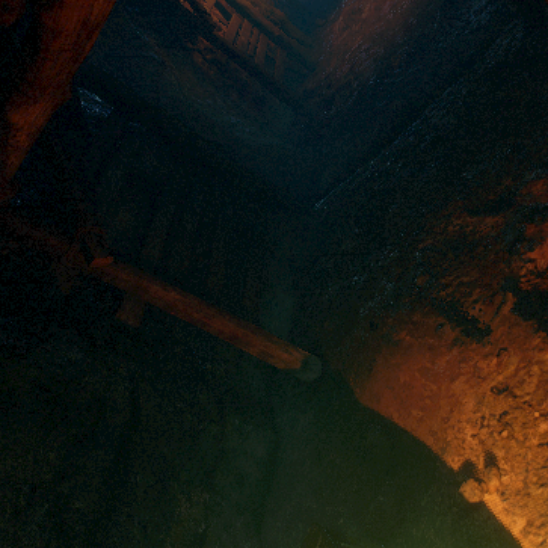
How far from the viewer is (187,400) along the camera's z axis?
5.28 metres

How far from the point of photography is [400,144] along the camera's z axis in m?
6.62

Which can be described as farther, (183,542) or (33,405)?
(183,542)

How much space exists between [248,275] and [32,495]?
3.10 m

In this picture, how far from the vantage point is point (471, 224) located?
4.75 m

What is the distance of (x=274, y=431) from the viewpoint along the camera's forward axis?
591cm

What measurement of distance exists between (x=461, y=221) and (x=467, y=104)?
180cm

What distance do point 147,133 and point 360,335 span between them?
13.2 ft

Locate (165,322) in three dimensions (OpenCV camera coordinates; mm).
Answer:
(-1186, 499, 5591)

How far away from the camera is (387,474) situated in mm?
4412

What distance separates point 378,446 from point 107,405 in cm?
238

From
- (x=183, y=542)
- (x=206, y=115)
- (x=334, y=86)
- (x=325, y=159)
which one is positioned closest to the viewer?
(x=183, y=542)

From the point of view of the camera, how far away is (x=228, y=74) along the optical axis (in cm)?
969

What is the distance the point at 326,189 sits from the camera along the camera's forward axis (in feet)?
26.2

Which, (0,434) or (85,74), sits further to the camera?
(85,74)

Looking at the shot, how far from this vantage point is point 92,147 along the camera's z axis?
5.60 metres

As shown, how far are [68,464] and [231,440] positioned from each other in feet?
5.82

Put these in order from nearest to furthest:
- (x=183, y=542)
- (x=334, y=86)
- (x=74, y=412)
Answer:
(x=74, y=412), (x=183, y=542), (x=334, y=86)

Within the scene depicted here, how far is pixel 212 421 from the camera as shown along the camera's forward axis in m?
5.41

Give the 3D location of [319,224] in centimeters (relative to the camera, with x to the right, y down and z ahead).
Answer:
(70, -78, 725)

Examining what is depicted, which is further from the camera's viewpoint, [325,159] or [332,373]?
[325,159]

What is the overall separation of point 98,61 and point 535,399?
711 centimetres

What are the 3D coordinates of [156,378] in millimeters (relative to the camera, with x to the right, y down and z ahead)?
(-1146, 995, 5071)
